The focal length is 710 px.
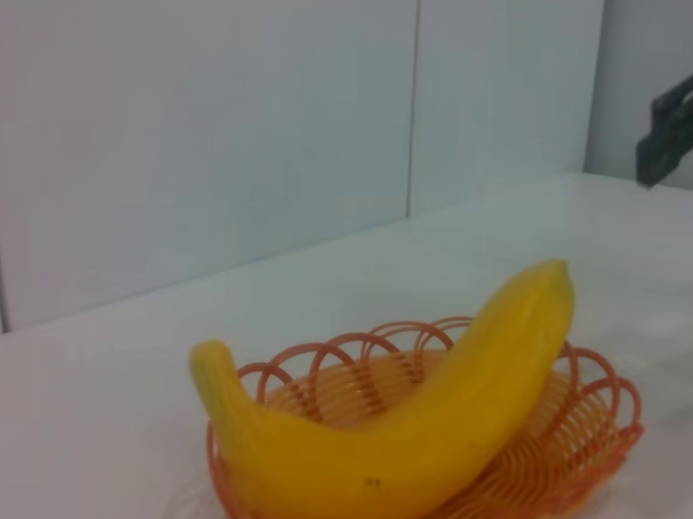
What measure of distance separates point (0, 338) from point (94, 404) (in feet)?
0.350

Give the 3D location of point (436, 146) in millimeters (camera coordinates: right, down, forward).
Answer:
(88, -111, 695)

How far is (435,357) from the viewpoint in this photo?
13.00 inches

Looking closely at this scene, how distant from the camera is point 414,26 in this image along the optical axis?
0.623 meters

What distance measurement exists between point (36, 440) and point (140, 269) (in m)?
0.175

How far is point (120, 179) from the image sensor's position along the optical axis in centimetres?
45.1

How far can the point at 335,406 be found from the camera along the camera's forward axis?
30.1 centimetres

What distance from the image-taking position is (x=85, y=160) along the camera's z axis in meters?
0.431

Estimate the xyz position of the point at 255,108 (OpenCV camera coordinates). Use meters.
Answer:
(-0.067, -0.110, 0.516)

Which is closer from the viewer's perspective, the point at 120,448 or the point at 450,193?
the point at 120,448

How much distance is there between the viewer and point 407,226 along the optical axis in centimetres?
66.4

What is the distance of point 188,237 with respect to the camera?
50.4 centimetres

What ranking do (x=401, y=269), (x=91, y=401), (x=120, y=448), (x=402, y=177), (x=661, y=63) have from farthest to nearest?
(x=661, y=63), (x=402, y=177), (x=401, y=269), (x=91, y=401), (x=120, y=448)

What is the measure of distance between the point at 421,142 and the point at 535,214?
0.467ft

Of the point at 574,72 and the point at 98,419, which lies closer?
the point at 98,419

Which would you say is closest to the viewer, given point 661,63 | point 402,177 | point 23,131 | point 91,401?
point 91,401

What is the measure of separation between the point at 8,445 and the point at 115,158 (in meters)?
0.194

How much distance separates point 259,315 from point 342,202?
0.182m

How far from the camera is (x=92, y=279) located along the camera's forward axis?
457 millimetres

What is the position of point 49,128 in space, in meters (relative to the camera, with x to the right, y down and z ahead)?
(-0.172, -0.076, 0.410)

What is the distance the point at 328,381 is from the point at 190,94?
25.4 cm

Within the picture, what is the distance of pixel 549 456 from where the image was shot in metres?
0.296

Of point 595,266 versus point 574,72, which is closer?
point 595,266
